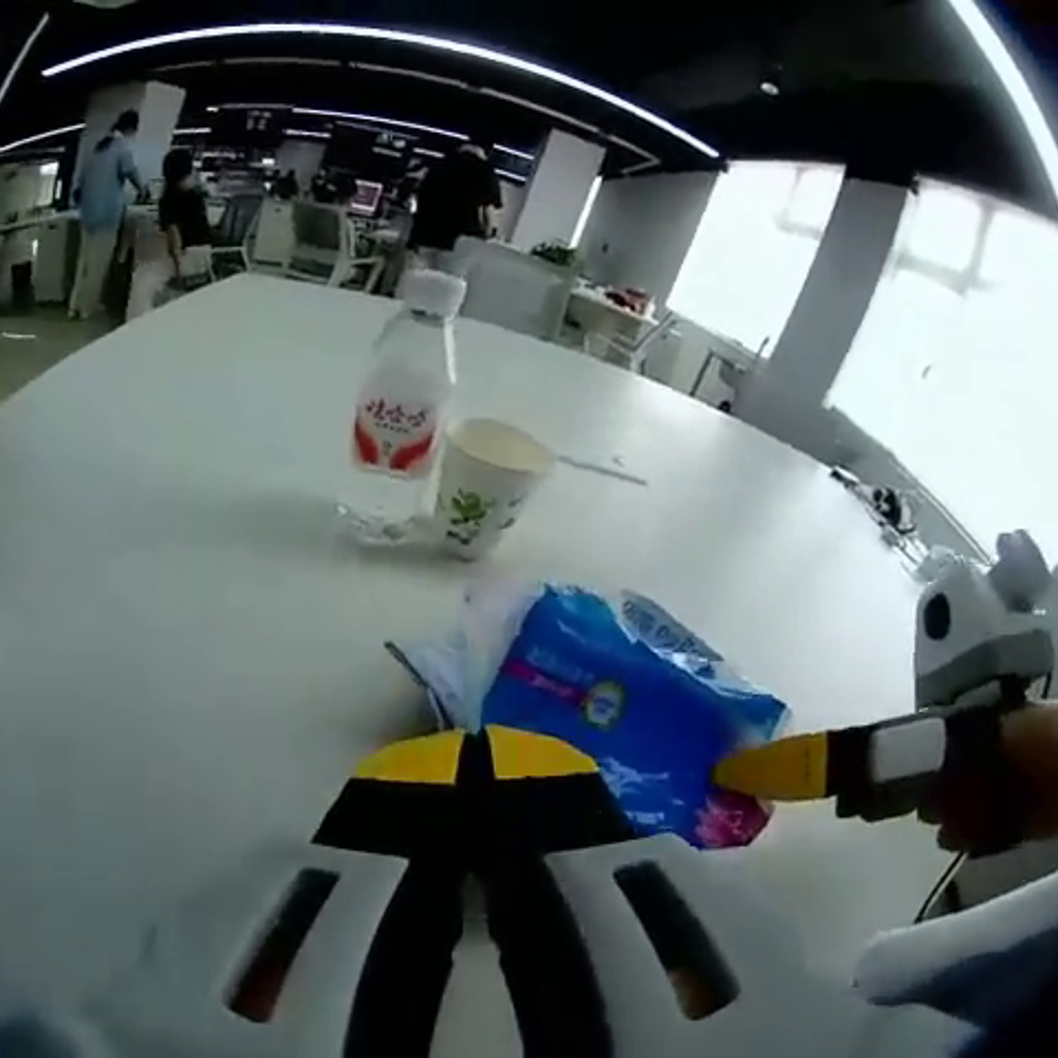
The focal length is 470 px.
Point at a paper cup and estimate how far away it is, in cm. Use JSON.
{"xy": [488, 483], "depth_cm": 28.7}
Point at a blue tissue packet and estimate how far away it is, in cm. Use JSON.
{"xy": [627, 699], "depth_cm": 15.7}
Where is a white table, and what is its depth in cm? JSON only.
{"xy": [131, 618], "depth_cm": 20.1}
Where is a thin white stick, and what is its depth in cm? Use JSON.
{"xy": [605, 470], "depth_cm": 52.7}
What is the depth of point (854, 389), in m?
1.96
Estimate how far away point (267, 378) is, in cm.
46.4
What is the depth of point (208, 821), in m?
0.14
